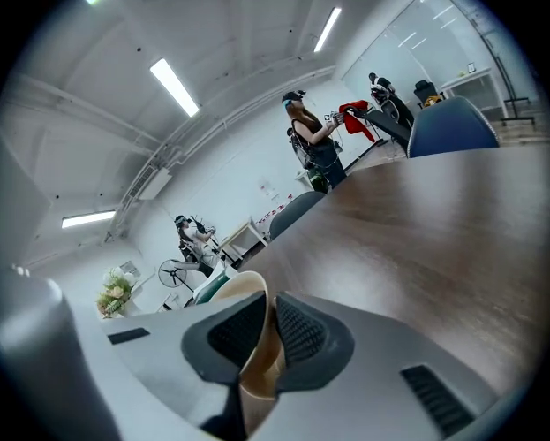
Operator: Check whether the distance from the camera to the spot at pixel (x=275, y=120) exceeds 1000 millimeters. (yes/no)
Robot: yes
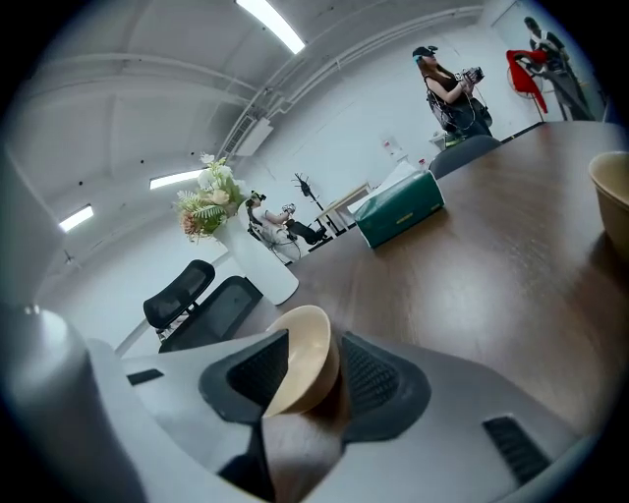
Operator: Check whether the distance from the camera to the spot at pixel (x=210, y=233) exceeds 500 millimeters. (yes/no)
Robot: no
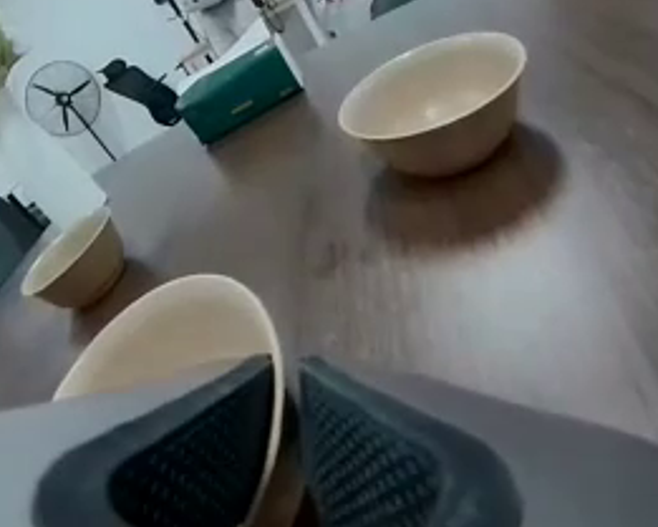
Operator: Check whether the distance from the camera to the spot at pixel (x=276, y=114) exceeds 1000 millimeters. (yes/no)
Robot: no
